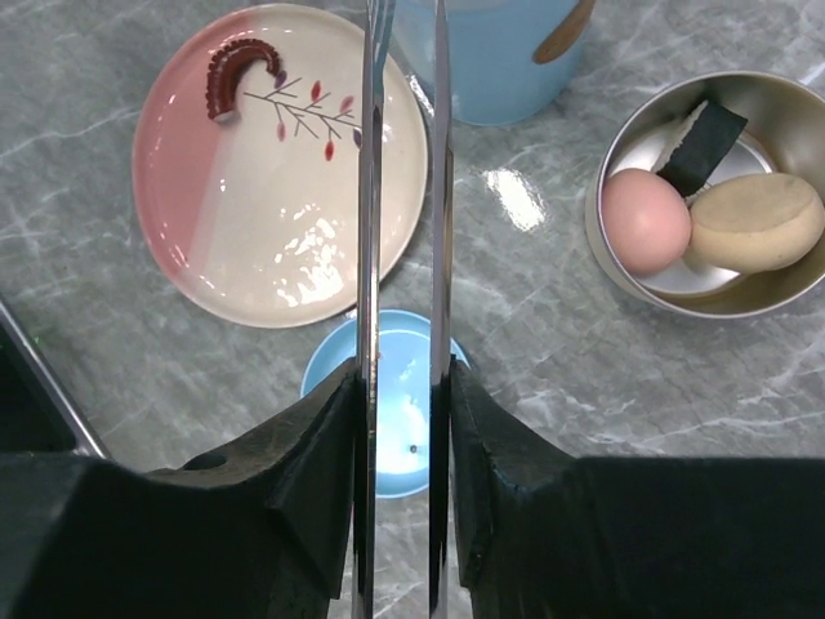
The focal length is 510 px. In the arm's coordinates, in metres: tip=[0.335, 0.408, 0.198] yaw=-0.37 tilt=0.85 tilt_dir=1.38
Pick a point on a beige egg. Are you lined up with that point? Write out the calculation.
Beige egg: pixel (757, 222)
Spot straight below the gripper: (472, 325)
Offset right in the image ~ 0.144 m
Offset up in the image ~ 0.056 m
Image right, in the arm's axes = (cos(yaw), sin(yaw)) = (cos(-0.37), sin(-0.37)) = (0.932, -0.362)
Image up, in the arm's axes = (-sin(yaw), cos(yaw)) = (0.362, 0.932)
Move = offset right * image right + offset up * image up = 0.144 * (0.932, -0.362) + 0.056 * (0.362, 0.932) = (0.154, 0.000) m
Target = tip + move = (0.335, 0.408) + (0.154, 0.000) = (0.489, 0.408) m
Length of the move = sqrt(0.154**2 + 0.000**2) = 0.154 m
Lined up (within 0.02 m)? 0.154 >= 0.02, so no
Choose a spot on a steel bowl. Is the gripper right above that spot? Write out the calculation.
Steel bowl: pixel (783, 138)
Spot straight below the gripper: (472, 325)
Offset right in the image ~ 0.162 m
Offset up in the image ~ 0.100 m
Image right, in the arm's axes = (cos(yaw), sin(yaw)) = (cos(-0.37), sin(-0.37)) = (0.932, -0.362)
Image up, in the arm's axes = (-sin(yaw), cos(yaw)) = (0.362, 0.932)
Move = offset right * image right + offset up * image up = 0.162 * (0.932, -0.362) + 0.100 * (0.362, 0.932) = (0.187, 0.035) m
Target = tip + move = (0.335, 0.408) + (0.187, 0.035) = (0.522, 0.443) m
Length of the move = sqrt(0.187**2 + 0.035**2) = 0.190 m
Lined up (within 0.02 m)? 0.190 >= 0.02, so no
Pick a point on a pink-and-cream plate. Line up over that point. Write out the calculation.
Pink-and-cream plate: pixel (248, 200)
Spot straight below the gripper: (472, 325)
Offset right in the image ~ -0.151 m
Offset up in the image ~ 0.083 m
Image right, in the arm's axes = (cos(yaw), sin(yaw)) = (cos(-0.37), sin(-0.37)) = (0.932, -0.362)
Image up, in the arm's axes = (-sin(yaw), cos(yaw)) = (0.362, 0.932)
Move = offset right * image right + offset up * image up = -0.151 * (0.932, -0.362) + 0.083 * (0.362, 0.932) = (-0.111, 0.132) m
Target = tip + move = (0.335, 0.408) + (-0.111, 0.132) = (0.224, 0.540) m
Length of the move = sqrt((-0.111)**2 + 0.132**2) = 0.172 m
Lined up to begin with (within 0.02 m)? 0.172 >= 0.02, so no
